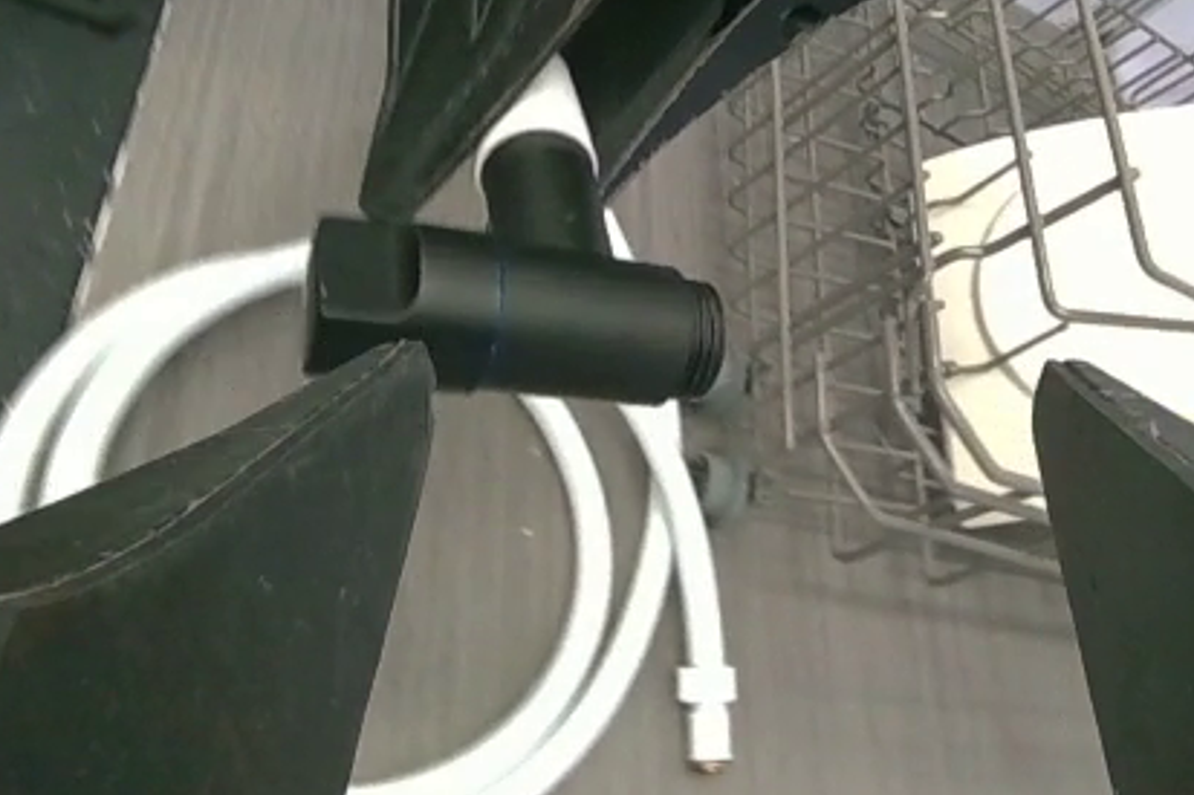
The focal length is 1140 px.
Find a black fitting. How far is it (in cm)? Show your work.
Position in the image: (547, 322)
Opposite edges: (306, 289), (724, 349)
Apparent span = sqrt((724 - 306)^2 + (349 - 289)^2) = 422 px
True span: about 6.3 cm
Depth = focal length * true span / apparent span = 1140 * 6.3 / 422 = 17.0 cm
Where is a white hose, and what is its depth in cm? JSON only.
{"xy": [53, 440], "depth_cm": 35.1}
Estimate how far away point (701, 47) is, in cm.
21.6
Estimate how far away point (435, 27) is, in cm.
21.8
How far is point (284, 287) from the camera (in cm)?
42.8
